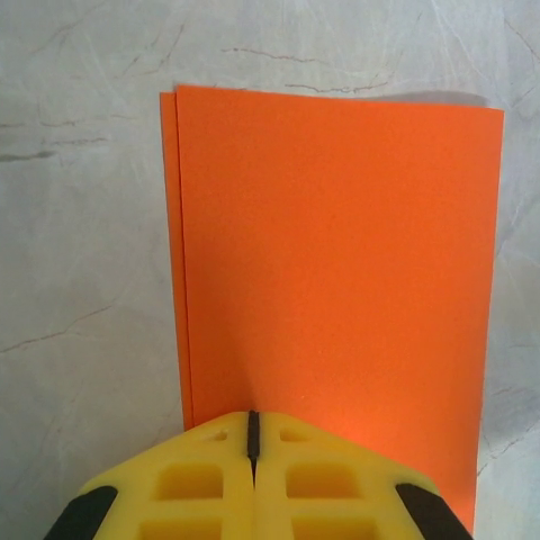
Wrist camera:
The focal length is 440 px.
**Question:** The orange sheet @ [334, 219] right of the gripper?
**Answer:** yes

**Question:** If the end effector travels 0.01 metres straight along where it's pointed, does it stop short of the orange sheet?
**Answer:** yes

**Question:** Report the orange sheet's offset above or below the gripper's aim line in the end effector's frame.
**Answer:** up 0.040 metres

